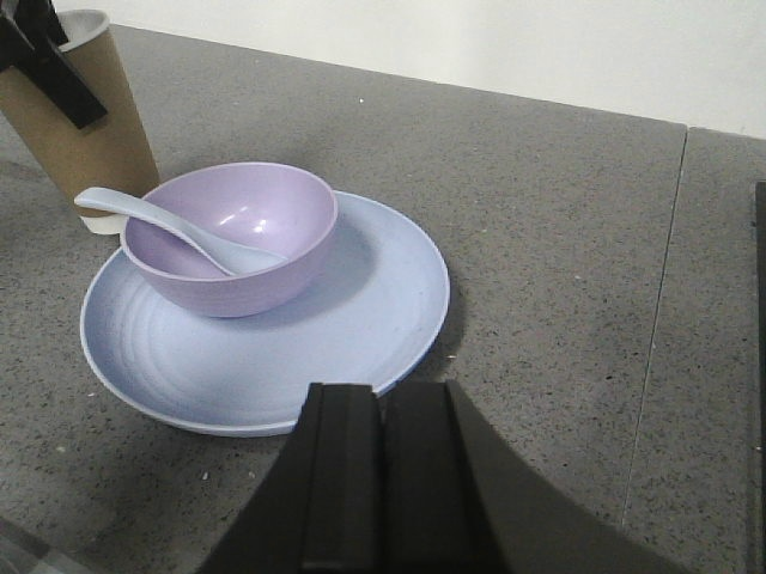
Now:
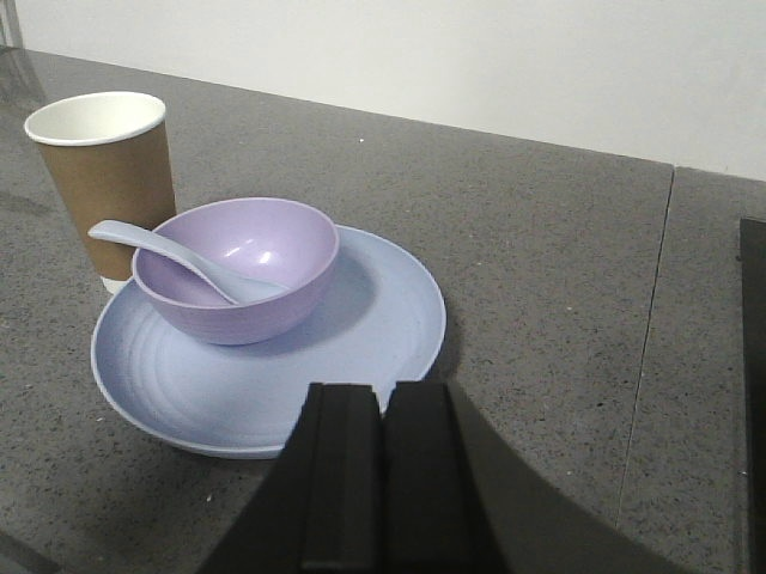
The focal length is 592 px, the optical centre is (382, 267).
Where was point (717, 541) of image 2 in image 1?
[730, 519]
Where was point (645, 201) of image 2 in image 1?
[657, 164]
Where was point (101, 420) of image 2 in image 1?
[92, 395]
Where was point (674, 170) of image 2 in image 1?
[687, 131]
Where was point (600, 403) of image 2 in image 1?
[609, 376]
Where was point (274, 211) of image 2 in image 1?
[270, 176]
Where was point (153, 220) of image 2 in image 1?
[141, 186]
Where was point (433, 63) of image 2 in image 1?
[436, 18]
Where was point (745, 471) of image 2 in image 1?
[759, 447]
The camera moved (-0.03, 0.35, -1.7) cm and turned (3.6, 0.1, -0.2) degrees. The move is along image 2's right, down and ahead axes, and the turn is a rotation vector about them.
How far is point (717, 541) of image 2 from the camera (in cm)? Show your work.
In image 1: (730, 519)
Lens distortion: small
Corrected for the turn = (730, 519) rotated by (-3.6, -0.1, 0.2) degrees = (738, 565)
Shift in y = 565 - 541 = 24 px
Pixels from centre = 565 - 267 = 298 px
Depth = (focal length · move down - pixels from centre · move ahead) / shift = (592 · 0.35 - 298 · (-1.7)) / 24 = (207.2 - (-506.6)) / 24 = 713.8 / 24 = 29.7 cm
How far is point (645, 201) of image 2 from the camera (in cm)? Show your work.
In image 1: (657, 164)
Lens distortion: small
Corrected for the turn = (657, 164) rotated by (-3.6, -0.1, 0.2) degrees = (654, 203)
Shift in x = 654 - 645 = 9 px, too small to triangulate
Depth ≈ 56.7 cm
